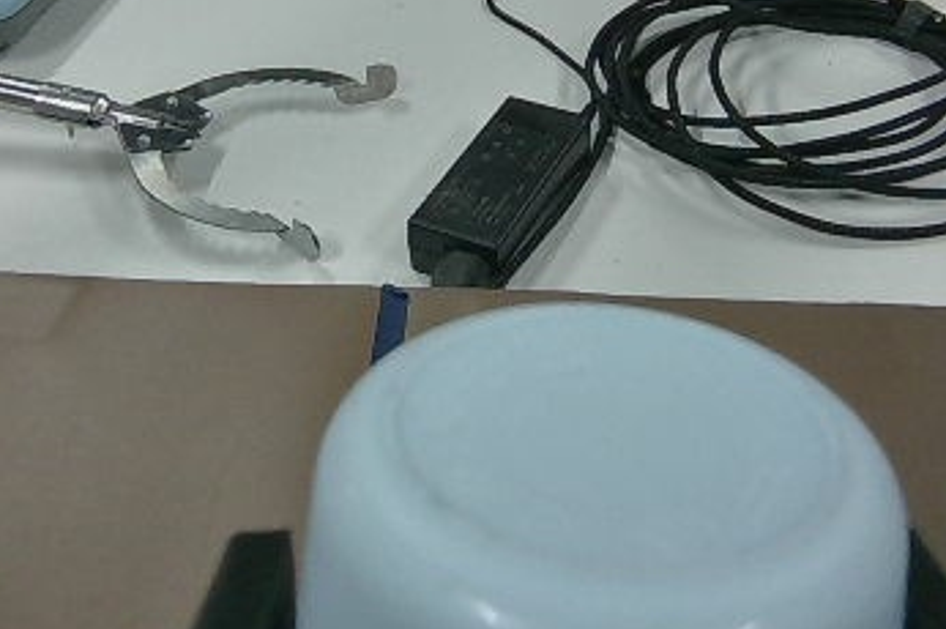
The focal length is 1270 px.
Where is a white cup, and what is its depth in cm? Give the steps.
Position in the image: (608, 540)
Endpoints: (307, 545), (906, 545)
Apparent span = 906 - 307 = 599 px
Physical span ~ 6.1 cm
Distance = focal length * physical span / apparent span = 1270 * 6.1 / 599 = 12.9 cm
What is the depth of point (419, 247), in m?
0.555
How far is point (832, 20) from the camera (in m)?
0.714
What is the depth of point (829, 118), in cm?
64.1
